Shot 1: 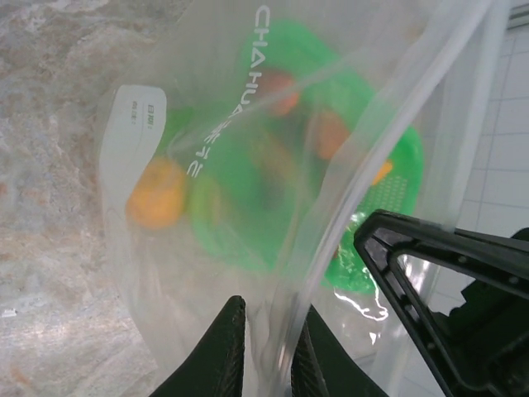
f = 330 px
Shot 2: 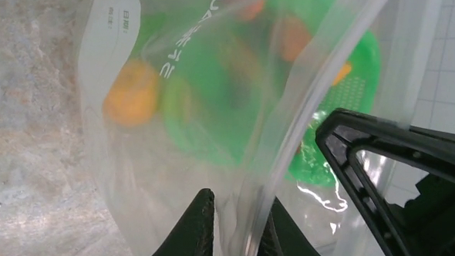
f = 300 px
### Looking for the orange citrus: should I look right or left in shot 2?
left

